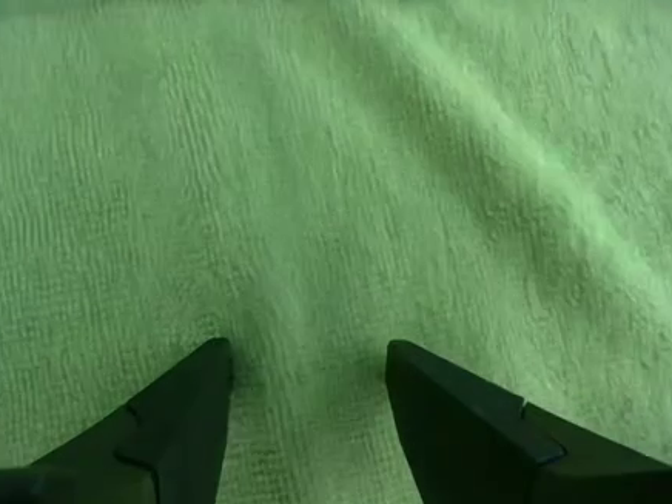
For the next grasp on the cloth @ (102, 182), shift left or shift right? left
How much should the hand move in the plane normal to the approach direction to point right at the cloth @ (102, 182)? left by 0.050 m, then up by 0.036 m
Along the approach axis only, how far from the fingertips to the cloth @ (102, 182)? 0.018 m
